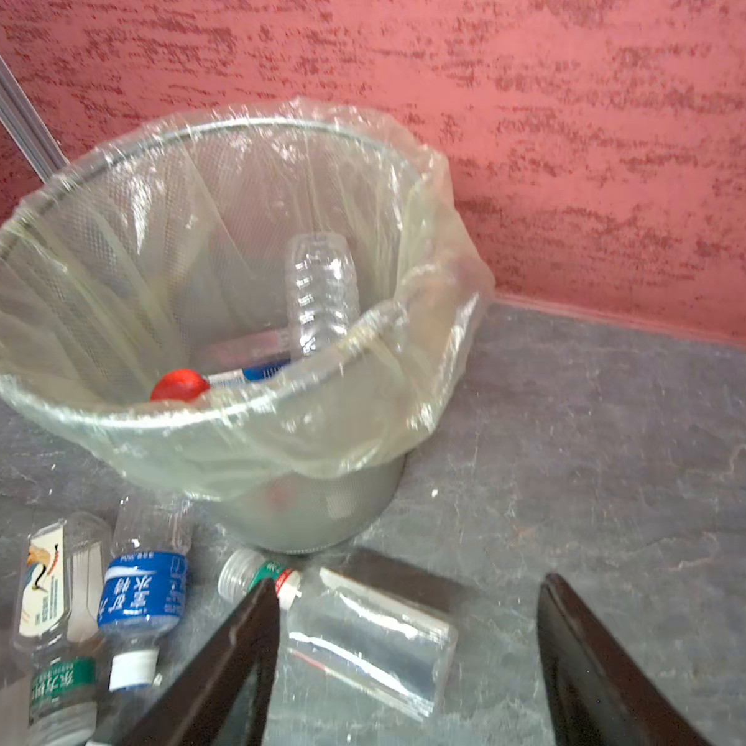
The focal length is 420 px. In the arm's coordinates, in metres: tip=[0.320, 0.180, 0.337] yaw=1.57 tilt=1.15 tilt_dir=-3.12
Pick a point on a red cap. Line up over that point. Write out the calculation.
Red cap: at (179, 386)
Spot straight below the gripper: (421, 688)
Offset right in the picture ≈ -0.125 m
Offset up in the picture ≈ 0.117 m
Picture right, in the arm's axes = (cos(yaw), sin(yaw)) = (cos(1.57), sin(1.57)) = (0.001, 1.000)
Picture up, in the arm's axes = (-sin(yaw), cos(yaw)) = (-1.000, 0.001)
Move = offset right * picture right + offset up * picture up = -0.125 * (0.001, 1.000) + 0.117 * (-1.000, 0.001) = (-0.117, -0.125) m
New position = tip + move = (0.320, 0.180) + (-0.117, -0.125) = (0.203, 0.055) m
Length of the move = sqrt((-0.117)^2 + (-0.125)^2) = 0.171 m
Lined up before the move (within 0.02 m)? 0.171 >= 0.02, so no
